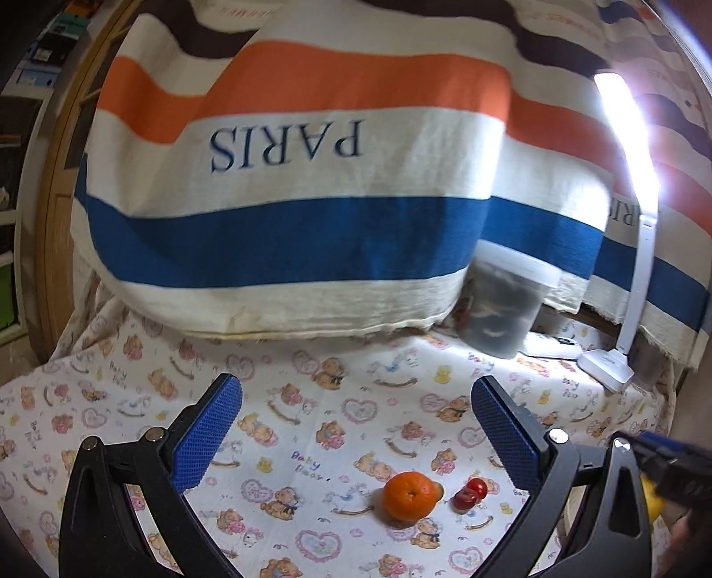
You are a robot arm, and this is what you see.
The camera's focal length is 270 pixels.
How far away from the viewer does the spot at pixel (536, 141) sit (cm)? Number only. 23.5
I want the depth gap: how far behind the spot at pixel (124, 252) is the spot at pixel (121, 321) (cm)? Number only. 9.1
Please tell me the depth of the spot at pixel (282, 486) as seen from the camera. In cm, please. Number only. 19.9
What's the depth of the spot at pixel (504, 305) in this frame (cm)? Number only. 23.9
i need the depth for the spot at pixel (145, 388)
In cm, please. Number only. 24.8
